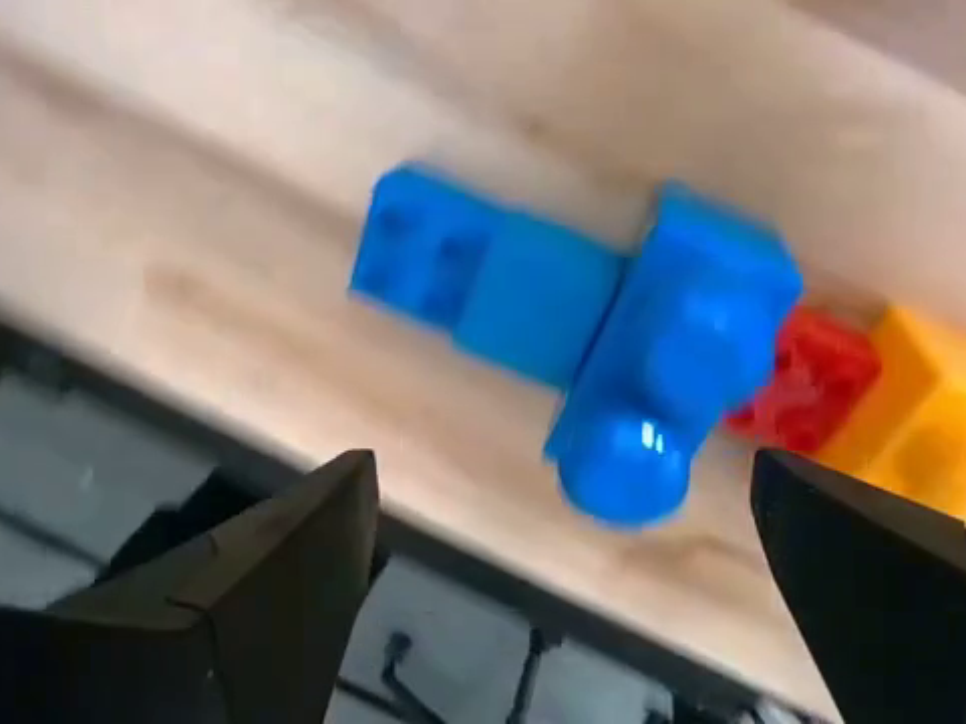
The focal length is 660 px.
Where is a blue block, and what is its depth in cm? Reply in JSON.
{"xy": [679, 365], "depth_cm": 12.1}
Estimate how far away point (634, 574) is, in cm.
22.0
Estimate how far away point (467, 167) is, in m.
0.166
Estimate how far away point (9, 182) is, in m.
0.196
